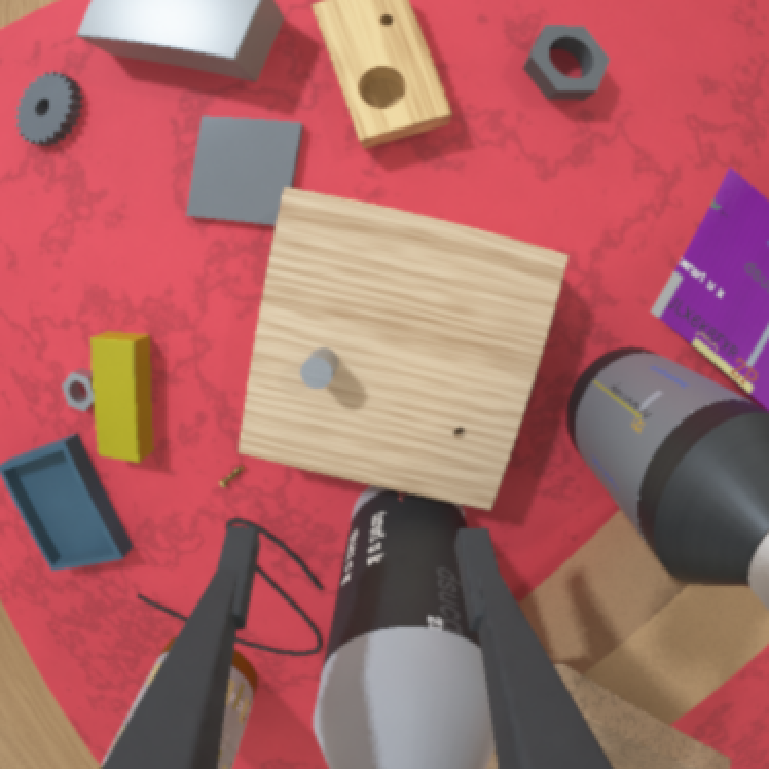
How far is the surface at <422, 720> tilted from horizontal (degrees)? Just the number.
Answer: 66
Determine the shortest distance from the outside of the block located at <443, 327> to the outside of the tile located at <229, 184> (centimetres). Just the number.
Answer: 0.5
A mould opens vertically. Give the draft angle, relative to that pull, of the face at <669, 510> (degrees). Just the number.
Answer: 33
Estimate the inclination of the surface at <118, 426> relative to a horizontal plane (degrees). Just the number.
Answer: 0
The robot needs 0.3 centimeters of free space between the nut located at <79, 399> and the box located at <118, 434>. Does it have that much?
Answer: yep
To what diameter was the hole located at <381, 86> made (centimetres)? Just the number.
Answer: 2.0
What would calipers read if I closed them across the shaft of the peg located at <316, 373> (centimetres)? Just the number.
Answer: 1.2
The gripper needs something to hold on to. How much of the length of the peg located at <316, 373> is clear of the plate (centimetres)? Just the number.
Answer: 1.8
